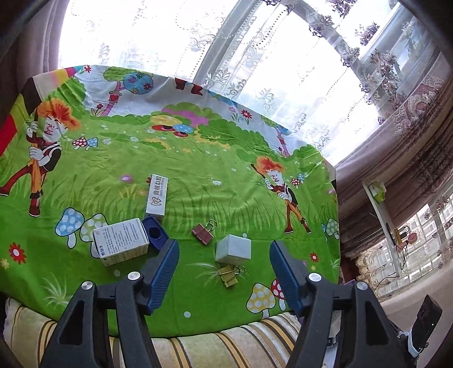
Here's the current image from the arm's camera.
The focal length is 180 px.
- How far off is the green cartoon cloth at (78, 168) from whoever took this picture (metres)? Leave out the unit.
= 0.231
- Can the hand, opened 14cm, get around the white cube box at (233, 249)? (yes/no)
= Yes.
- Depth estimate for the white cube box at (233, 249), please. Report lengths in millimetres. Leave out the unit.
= 243
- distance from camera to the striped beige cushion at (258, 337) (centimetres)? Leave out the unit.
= 17.9
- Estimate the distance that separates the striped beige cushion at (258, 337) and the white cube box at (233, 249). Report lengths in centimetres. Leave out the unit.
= 14.0
